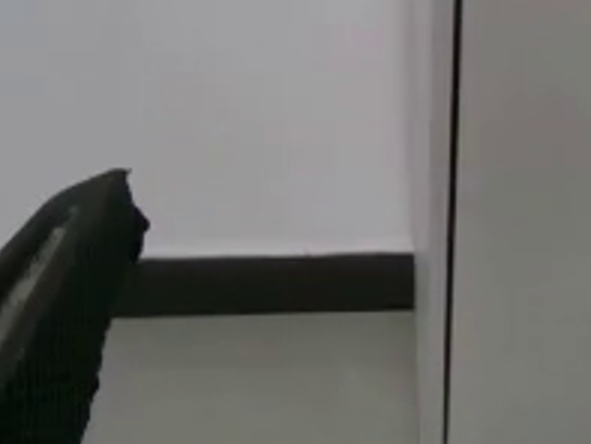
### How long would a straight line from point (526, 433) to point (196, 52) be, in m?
0.309 m

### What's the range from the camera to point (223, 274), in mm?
746 mm

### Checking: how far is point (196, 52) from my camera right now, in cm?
63.0 cm

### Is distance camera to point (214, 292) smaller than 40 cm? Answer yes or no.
no

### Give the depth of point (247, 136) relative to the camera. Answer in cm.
67.2 cm

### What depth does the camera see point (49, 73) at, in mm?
646 mm

